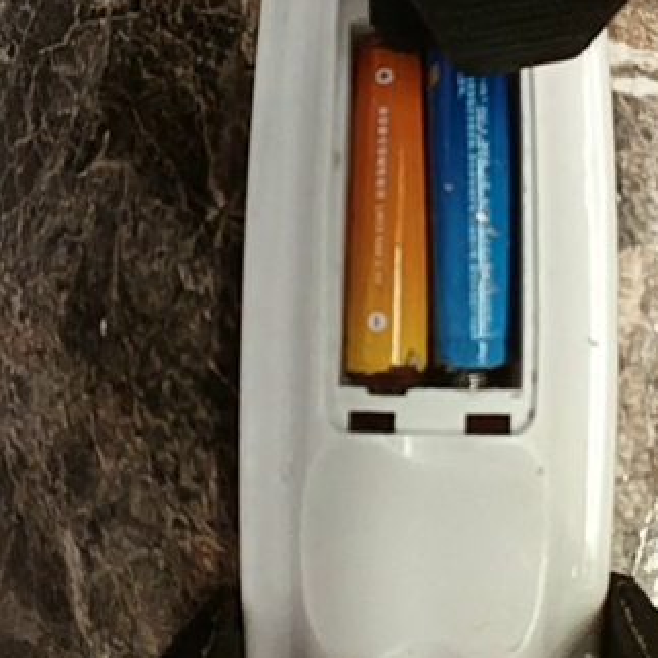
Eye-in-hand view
What's the hand-relative offset to the orange battery near (386, 329)?
(1) left by 0.5 centimeters; up by 4.4 centimeters; forward by 0.9 centimeters
(2) left by 0.5 centimeters; down by 4.4 centimeters; forward by 0.9 centimeters
(1)
To get the tool pointing straight at the blue battery near (472, 165), which way do I go and by how much?
(1) right by 0.5 centimeters; down by 6.1 centimeters
(2) right by 0.5 centimeters; up by 6.1 centimeters
(2)
How much approach distance remains between the fingertips and the blue battery near (472, 165)?
1.9 centimeters
